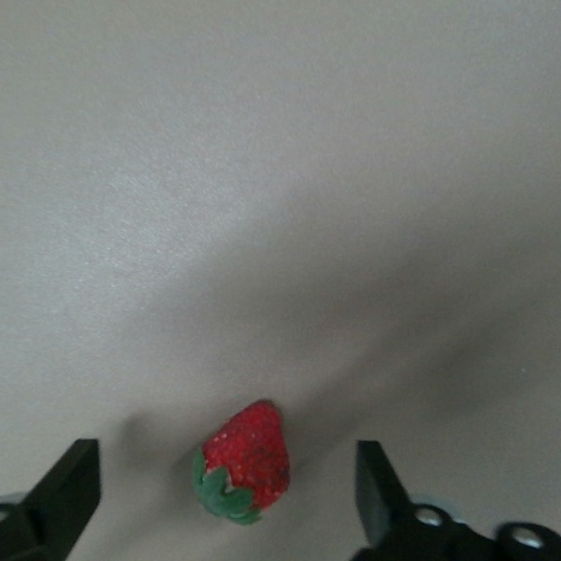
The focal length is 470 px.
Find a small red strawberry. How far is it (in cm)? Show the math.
Pixel: (242, 464)
Edges: (205, 507), (281, 431)
Span in pixels = √((281 - 205)² + (507 - 431)²) = 107 px
Actual span ≈ 3.4 cm
Distance from the camera = focal length · actual span / span in pixels = 470 · 3.4 / 107 = 14.9 cm
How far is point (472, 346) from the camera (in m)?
0.17
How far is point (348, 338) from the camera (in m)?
0.17
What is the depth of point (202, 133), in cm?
16.4
